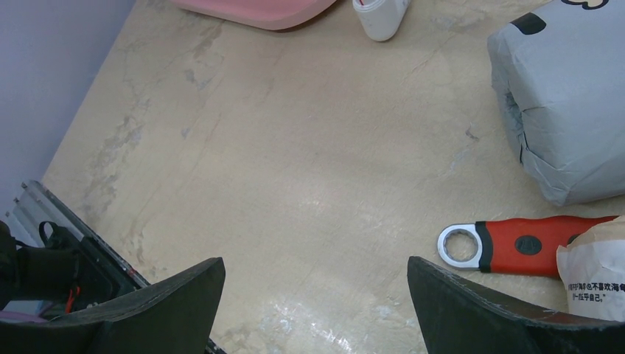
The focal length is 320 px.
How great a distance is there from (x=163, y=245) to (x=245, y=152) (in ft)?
0.490

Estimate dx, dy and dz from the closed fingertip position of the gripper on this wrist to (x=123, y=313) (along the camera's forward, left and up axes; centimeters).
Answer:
(-7.3, 4.3, 0.5)

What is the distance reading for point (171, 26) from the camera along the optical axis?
526 mm

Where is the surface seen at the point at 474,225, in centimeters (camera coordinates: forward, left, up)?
(22.0, -10.8, -3.0)

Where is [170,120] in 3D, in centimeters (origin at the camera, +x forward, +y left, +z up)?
(44.6, 20.7, 8.5)

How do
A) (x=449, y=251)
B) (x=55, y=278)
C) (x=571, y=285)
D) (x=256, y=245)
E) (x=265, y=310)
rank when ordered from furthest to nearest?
(x=55, y=278) > (x=256, y=245) > (x=265, y=310) > (x=449, y=251) > (x=571, y=285)

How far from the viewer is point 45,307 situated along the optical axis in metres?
0.421

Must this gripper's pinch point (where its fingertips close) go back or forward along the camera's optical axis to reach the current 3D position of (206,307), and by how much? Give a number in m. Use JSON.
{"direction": "back", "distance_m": 0.026}

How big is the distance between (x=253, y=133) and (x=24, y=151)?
0.514 metres

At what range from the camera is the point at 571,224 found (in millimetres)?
191

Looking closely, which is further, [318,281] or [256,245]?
[256,245]

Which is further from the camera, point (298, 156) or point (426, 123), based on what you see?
point (298, 156)

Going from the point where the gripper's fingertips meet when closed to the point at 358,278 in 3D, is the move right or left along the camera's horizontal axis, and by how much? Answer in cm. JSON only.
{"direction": "right", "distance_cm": 3.5}

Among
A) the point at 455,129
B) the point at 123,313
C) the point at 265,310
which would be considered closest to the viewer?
the point at 123,313

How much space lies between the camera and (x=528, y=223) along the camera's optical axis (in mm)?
203

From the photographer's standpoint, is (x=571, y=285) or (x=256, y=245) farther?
(x=256, y=245)

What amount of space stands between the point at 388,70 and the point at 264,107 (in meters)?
0.143

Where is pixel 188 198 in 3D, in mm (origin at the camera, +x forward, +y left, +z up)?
(381, 155, -20)

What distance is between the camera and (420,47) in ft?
0.957

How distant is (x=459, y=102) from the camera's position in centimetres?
26.0

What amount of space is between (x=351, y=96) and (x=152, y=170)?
0.952ft

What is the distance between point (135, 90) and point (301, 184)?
38.2 cm

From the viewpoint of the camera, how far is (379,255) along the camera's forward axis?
25.4 centimetres

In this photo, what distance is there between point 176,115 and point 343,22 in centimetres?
25.7

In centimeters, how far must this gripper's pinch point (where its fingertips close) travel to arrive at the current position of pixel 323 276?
13.3

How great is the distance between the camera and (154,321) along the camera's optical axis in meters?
0.081

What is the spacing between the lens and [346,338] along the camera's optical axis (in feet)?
0.810
